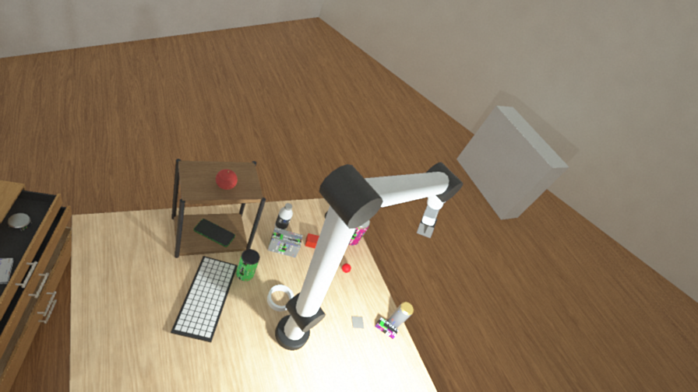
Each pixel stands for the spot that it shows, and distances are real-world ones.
- Euclidean the point at column 219, row 196–the point at column 311, row 271: 1.5 feet.
- the can near column 248, row 264 camera depth: 4.6 feet.
- depth separation the point at column 219, row 196 to the box near column 285, row 243: 0.9 feet.
- the keyboard near column 205, row 299 distance to camera: 4.5 feet.
- estimated depth of the point at column 311, row 271: 3.4 feet.
- the point at column 31, row 366-the point at column 131, row 240 closer to camera: The point at column 131, row 240.
- lens-to-point at column 281, row 323 distance: 4.5 feet.
- distance camera to the point at column 272, row 250: 5.2 feet.
